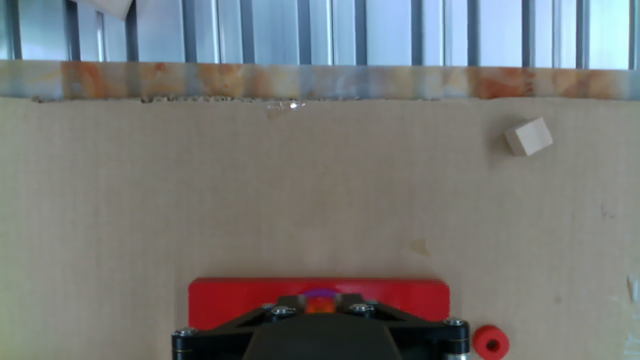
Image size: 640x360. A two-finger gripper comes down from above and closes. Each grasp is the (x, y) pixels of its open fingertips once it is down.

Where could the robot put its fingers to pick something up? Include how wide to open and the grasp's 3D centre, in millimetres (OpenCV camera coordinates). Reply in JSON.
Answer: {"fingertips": [[494, 151], [548, 123]], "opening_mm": 43, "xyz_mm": [139, -34, 320]}

